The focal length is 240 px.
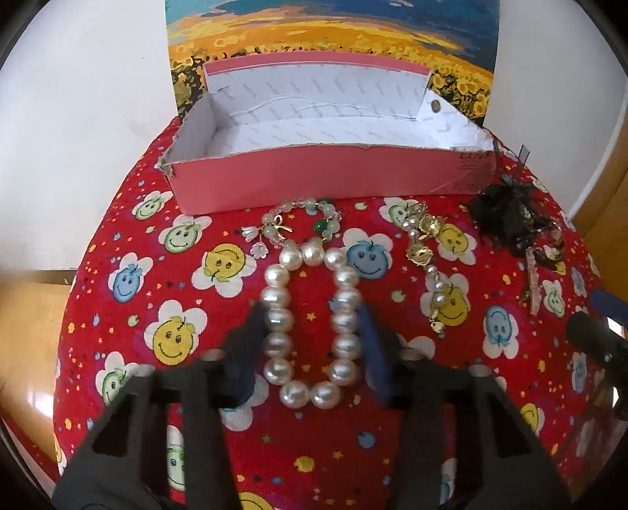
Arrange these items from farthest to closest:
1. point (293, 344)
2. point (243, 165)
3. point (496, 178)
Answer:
point (496, 178)
point (243, 165)
point (293, 344)

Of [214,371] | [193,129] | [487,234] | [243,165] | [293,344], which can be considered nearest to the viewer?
[214,371]

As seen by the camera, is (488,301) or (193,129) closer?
(488,301)

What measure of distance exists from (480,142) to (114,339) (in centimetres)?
35.0

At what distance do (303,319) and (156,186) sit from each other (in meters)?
0.187

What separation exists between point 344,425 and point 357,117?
31.6 centimetres

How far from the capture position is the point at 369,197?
176 millimetres

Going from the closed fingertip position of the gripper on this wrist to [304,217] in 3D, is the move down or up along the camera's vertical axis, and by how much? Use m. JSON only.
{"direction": "up", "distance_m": 0.057}

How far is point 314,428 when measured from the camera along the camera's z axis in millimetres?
88

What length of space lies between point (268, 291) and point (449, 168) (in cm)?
15.8

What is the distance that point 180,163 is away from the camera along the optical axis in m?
0.126

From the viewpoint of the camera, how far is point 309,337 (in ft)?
0.384

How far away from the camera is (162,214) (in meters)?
0.167

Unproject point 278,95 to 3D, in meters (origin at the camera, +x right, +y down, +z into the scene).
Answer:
(-0.037, -0.184, 0.242)

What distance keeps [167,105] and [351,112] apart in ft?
0.973

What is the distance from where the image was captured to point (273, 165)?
0.140m

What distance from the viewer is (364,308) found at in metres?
0.110

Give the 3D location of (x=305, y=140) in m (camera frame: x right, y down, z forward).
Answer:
(-0.004, -0.112, 0.227)

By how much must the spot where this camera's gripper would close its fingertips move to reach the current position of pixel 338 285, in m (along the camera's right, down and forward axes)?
(0.016, -0.015, 0.003)

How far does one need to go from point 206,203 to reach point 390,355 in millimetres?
148

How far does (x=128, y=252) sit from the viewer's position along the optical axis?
0.144m

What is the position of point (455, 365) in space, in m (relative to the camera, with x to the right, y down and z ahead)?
(0.079, 0.063, 0.102)

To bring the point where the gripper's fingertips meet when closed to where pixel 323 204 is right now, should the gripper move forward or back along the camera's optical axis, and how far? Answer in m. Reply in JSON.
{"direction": "forward", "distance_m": 0.032}

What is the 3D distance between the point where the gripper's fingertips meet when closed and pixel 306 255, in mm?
34

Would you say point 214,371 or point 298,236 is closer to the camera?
point 214,371

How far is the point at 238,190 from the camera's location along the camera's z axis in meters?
0.152

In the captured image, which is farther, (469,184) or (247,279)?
(469,184)
